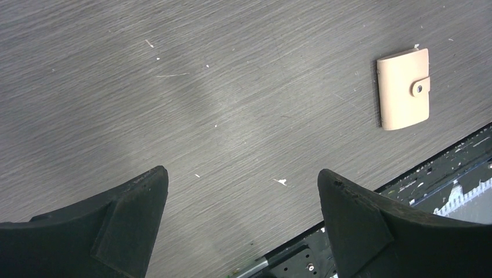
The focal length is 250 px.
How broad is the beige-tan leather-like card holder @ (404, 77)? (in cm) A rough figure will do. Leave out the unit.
7
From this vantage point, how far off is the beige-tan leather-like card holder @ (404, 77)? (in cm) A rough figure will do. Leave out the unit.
34
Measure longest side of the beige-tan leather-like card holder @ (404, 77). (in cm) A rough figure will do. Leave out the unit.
11
